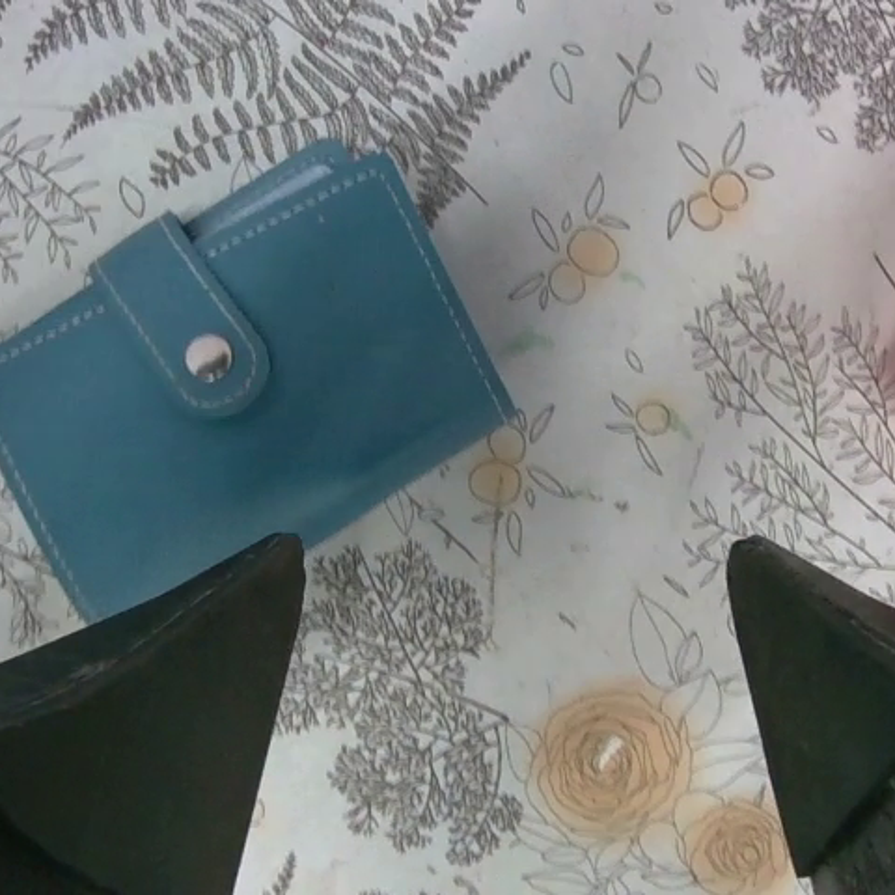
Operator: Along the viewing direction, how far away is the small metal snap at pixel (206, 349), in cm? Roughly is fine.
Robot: Approximately 17 centimeters
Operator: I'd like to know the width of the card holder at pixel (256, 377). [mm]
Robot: Approximately 103 millimeters
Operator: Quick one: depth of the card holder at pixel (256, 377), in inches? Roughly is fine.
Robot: Approximately 7 inches
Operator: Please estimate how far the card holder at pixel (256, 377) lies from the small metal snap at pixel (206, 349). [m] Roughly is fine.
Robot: Approximately 0.01 meters
